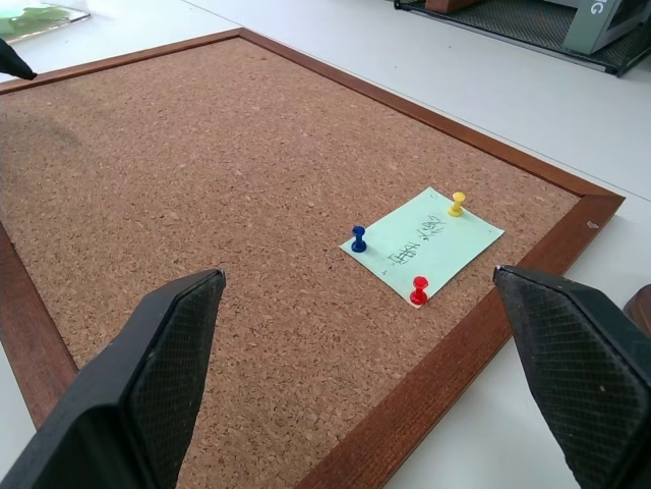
The surface at (369, 290) is how far from the camera, in inches?
7.1

The surface at (85, 314) vs the surface at (567, 195): is the first one nearer the camera? Yes or no?
Yes.

Compute the depth of the surface at (377, 356) in camera coordinates. Use inches.
6.2

How far back from the lens is the surface at (504, 343), in inches?
6.4

Which one is more distant from the lens: the surface at (314, 185) or the surface at (16, 104)?
surface at (16, 104)

What distance is there between the surface at (369, 290) and the surface at (314, 185), in inches?
3.2

